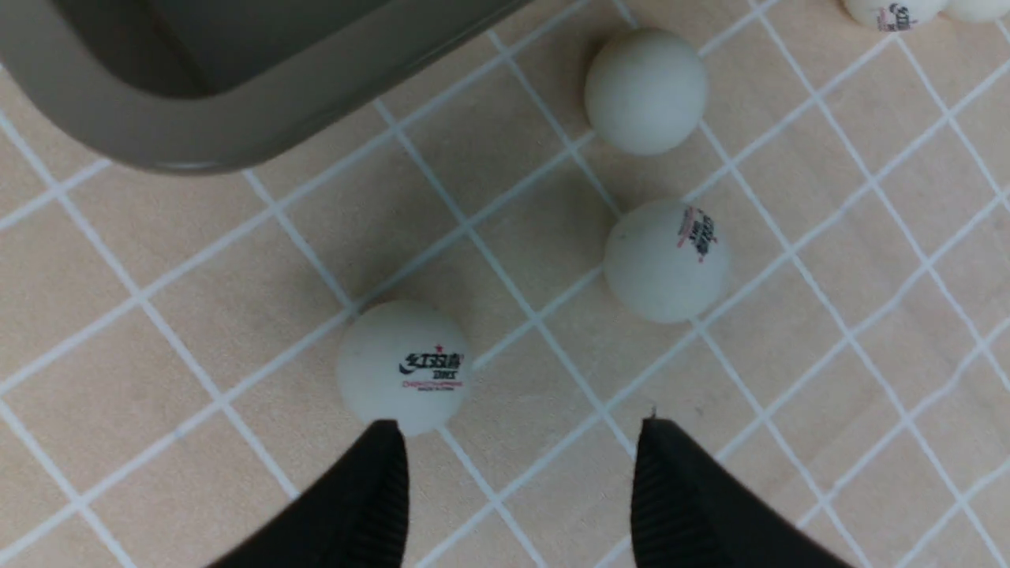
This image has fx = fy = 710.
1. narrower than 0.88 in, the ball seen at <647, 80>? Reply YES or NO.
NO.
